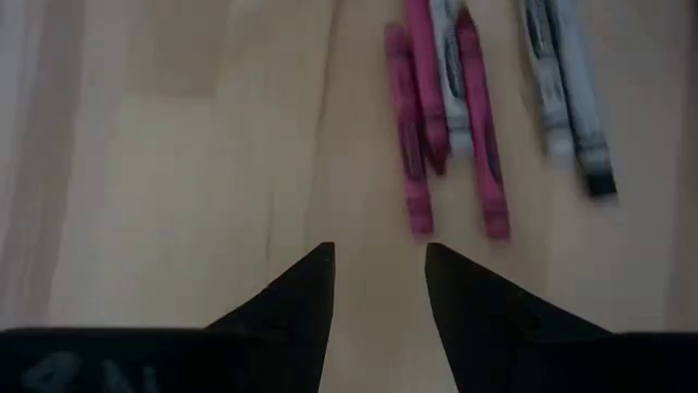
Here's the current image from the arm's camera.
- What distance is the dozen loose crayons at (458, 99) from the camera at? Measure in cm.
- About 13.1 centimetres.
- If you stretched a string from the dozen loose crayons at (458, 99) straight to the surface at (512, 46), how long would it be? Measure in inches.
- About 1.3 inches.
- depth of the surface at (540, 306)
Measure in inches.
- About 2.6 inches.
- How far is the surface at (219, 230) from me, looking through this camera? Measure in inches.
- About 5.8 inches.
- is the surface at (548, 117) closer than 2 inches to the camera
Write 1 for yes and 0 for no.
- 0
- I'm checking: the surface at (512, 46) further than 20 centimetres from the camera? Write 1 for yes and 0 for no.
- 0
